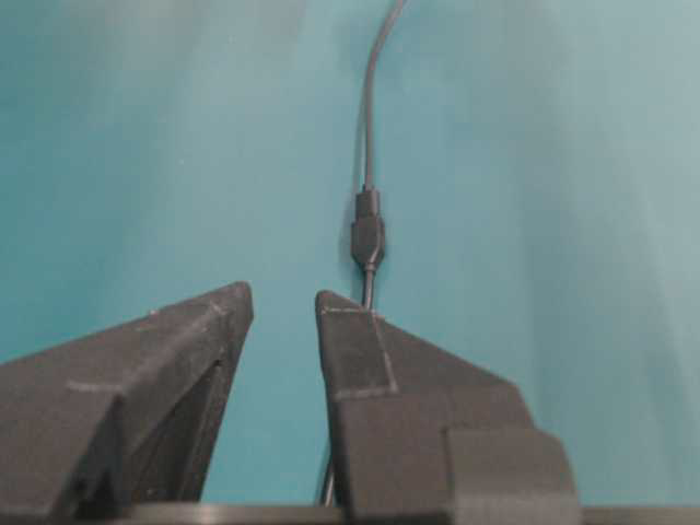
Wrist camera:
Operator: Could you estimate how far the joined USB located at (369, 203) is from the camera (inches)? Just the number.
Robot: 14.8
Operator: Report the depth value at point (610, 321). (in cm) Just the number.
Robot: 33.7
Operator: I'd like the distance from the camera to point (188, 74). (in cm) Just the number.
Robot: 44.8
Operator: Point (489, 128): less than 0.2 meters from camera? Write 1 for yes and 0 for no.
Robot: 0
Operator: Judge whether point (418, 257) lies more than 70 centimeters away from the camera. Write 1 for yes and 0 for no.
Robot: 0
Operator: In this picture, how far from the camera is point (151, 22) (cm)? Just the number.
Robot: 48.0
